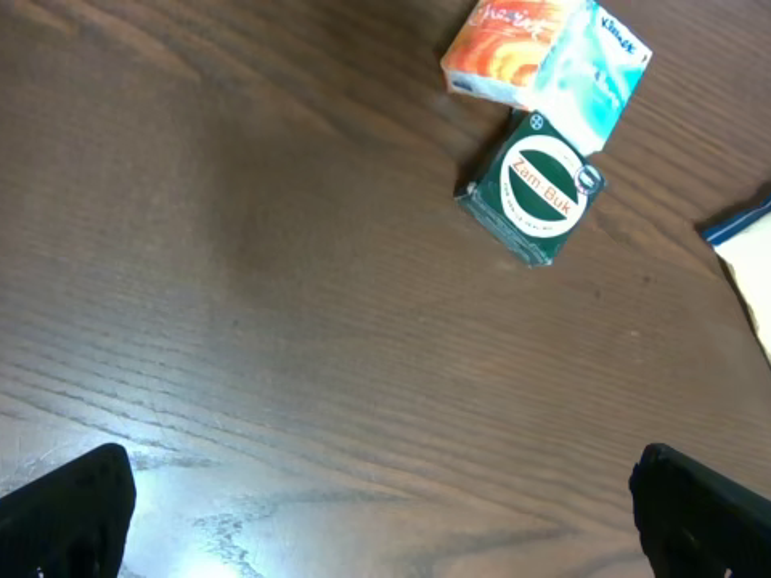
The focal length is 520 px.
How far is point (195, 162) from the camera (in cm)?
26.1
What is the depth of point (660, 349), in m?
0.338
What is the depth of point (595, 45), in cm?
28.6
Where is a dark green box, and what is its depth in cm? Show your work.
Position in the image: (529, 199)
Opposite edges: (497, 236), (573, 149)
Apparent size = √((573 - 497)² + (236 - 149)²) = 116 px
Real size ≈ 6.5 cm
Depth = focal length × real size / apparent size = 520 × 6.5 / 116 = 29.1 cm
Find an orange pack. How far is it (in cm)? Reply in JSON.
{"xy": [511, 31], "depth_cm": 26.2}
